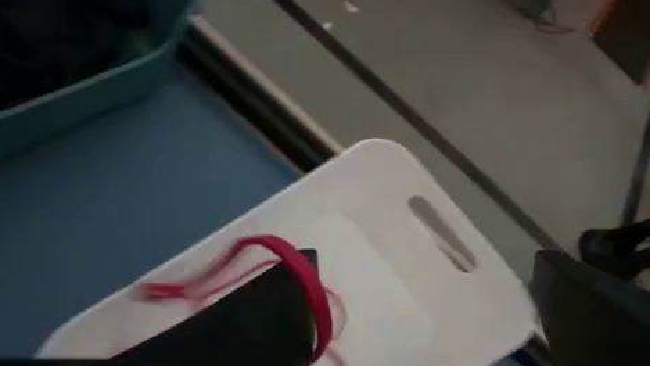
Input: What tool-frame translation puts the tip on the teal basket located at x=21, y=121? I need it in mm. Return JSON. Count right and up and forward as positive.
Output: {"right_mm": -182, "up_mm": 13, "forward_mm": 110}
